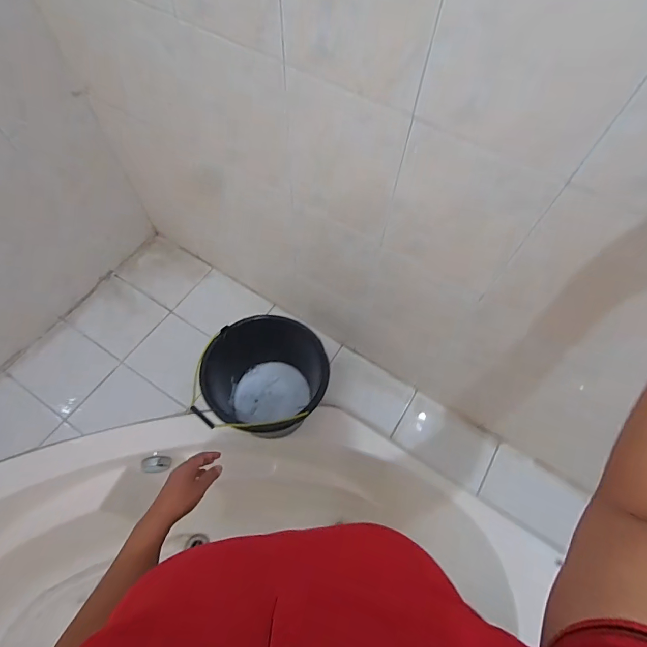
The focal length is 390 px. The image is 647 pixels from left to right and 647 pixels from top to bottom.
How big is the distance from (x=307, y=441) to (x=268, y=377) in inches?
8.54

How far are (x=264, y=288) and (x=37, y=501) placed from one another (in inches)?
32.43

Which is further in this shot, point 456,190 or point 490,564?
point 490,564

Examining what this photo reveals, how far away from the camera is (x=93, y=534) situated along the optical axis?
3.437 feet

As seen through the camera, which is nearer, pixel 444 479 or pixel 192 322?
pixel 444 479

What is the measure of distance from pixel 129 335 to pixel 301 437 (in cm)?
58.5

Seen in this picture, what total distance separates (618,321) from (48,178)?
47.99 inches

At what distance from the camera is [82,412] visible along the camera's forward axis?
3.472 ft

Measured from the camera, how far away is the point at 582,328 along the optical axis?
0.59 metres

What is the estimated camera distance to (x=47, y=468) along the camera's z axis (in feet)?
3.34

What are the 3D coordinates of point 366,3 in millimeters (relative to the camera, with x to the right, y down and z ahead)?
(48, -350, 424)

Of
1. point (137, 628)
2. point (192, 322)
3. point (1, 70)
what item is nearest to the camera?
point (137, 628)

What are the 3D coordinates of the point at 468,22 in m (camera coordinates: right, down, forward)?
(0.145, -0.300, 0.386)

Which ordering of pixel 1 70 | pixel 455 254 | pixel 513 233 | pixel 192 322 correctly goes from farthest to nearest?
pixel 192 322 → pixel 1 70 → pixel 455 254 → pixel 513 233

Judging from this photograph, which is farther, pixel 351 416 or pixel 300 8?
pixel 351 416

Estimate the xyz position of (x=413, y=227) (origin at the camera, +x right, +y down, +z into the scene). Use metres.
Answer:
(0.151, -0.161, 0.648)

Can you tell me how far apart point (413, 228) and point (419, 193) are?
7.4cm

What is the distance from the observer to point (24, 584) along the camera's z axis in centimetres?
102.0

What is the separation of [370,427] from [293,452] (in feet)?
0.76

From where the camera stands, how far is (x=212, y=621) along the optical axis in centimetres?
24.8

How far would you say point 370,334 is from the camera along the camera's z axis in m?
1.05

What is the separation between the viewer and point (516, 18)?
362 millimetres

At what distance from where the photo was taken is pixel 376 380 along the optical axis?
109.4cm
